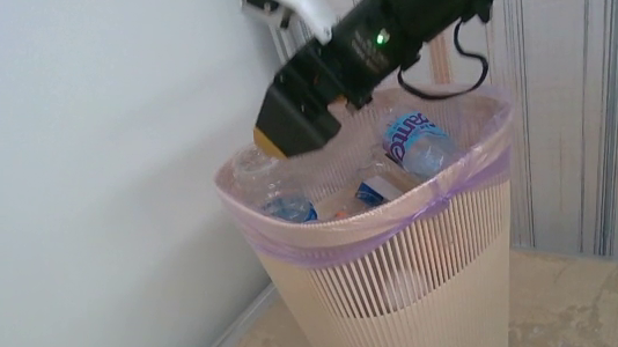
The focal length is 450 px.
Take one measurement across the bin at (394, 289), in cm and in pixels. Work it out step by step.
Real size: about 23.6 cm
Edges: (293, 313), (509, 200)
Apparent size = sqrt((509 - 293)^2 + (313 - 200)^2) = 244 px
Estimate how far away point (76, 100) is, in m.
0.553
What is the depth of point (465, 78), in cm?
65.0
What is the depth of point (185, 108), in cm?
68.0
